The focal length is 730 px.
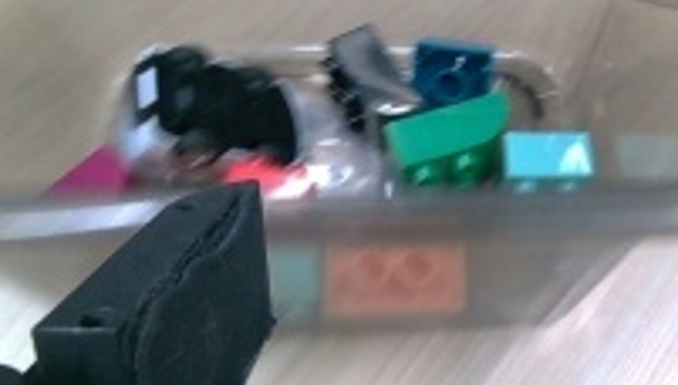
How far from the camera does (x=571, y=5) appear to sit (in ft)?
1.098

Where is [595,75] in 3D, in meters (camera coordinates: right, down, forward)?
(0.111, -0.051, 0.303)

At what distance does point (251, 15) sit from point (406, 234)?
222mm

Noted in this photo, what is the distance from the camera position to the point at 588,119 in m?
0.299

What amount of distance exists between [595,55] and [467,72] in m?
0.069

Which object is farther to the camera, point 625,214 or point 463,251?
point 463,251

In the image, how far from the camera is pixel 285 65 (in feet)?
1.087

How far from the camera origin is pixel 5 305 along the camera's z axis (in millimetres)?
294

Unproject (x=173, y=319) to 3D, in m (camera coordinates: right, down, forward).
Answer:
(-0.016, 0.013, 0.077)

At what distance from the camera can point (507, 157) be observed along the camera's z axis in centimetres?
25.3

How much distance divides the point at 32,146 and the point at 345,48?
0.395 ft

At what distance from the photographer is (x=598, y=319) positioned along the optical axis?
0.264m

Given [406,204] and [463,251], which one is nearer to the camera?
[406,204]

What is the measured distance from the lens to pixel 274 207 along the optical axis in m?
0.155

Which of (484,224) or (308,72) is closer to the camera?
(484,224)

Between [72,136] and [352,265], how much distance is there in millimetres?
163

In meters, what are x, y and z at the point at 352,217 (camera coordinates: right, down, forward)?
(0.003, 0.005, 0.153)

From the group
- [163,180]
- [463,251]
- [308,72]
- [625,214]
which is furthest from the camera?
[308,72]

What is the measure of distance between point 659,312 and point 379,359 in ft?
0.351

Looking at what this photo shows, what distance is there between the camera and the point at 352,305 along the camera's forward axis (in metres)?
0.246

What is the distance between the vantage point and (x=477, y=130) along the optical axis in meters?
0.265

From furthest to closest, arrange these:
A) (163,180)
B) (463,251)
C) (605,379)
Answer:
(163,180)
(605,379)
(463,251)

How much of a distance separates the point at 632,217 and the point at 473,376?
0.128 m
